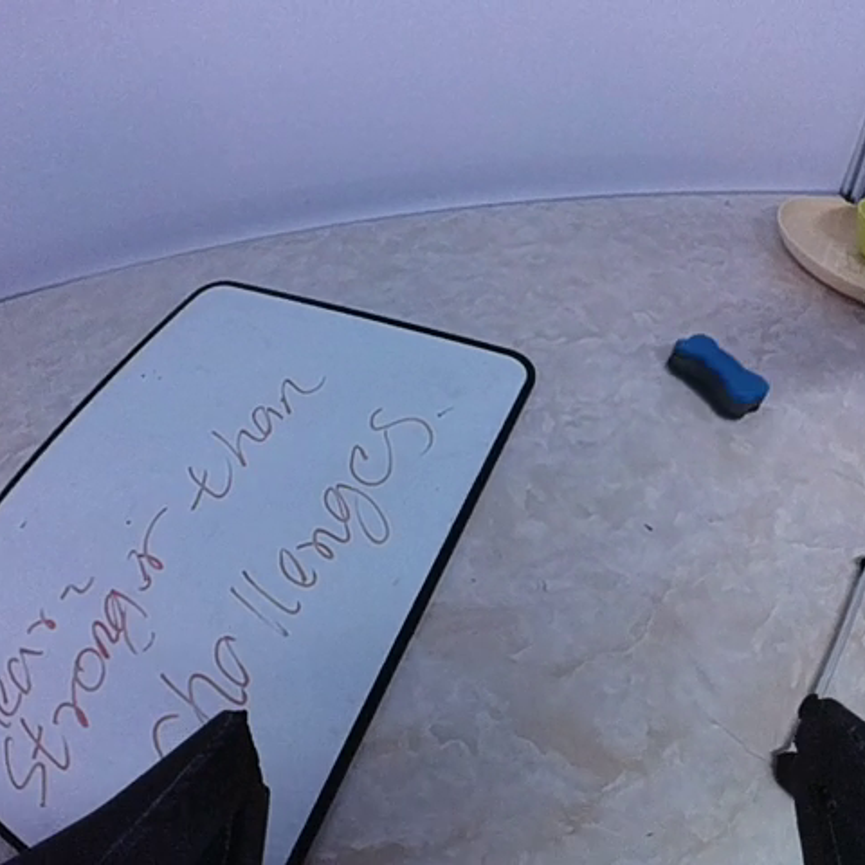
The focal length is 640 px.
- The distance from the gripper fingertips to the blue eraser is what? (in m) Answer in JSON.
- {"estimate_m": 0.362}
- Which direction, left or right, aligns the end effector with the whiteboard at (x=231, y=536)? Answer in JSON.
- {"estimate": "left"}
- Would moving the gripper 0.13 metres in its pointing direction leave it still before the whiteboard? Answer in JSON.
- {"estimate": true}
